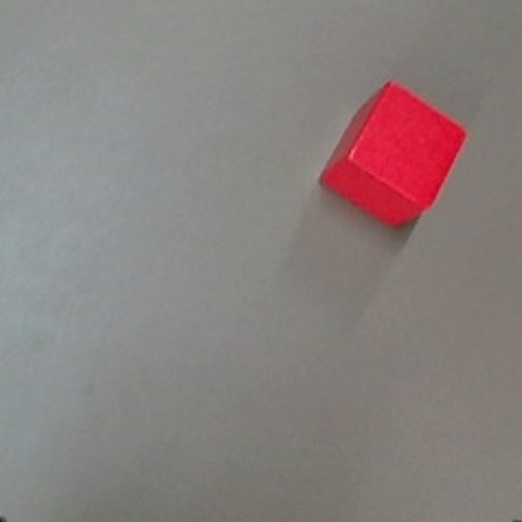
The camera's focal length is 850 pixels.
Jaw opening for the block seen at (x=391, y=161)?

5.3 cm.

